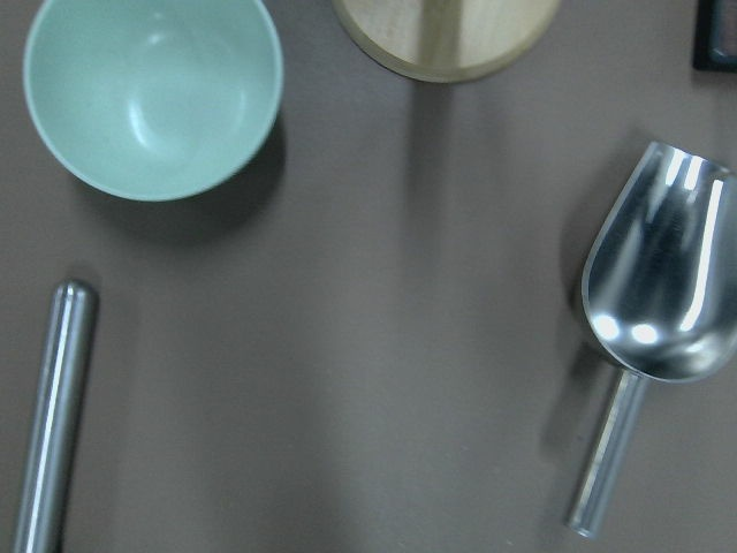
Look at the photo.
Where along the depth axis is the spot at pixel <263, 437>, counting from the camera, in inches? 13.4
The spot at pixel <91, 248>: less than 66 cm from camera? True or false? true
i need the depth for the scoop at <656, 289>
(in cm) 31.6
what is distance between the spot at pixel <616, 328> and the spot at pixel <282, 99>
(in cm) 24.5
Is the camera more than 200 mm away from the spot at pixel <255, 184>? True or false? true
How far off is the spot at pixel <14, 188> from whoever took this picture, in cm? 33.5
